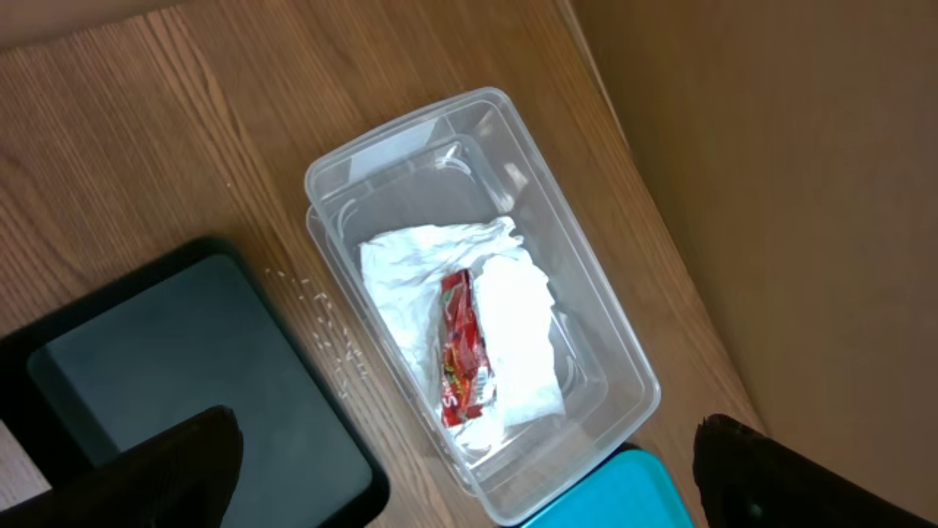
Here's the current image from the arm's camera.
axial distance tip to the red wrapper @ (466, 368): 26.1 cm
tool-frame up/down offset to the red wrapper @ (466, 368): down by 19.0 cm
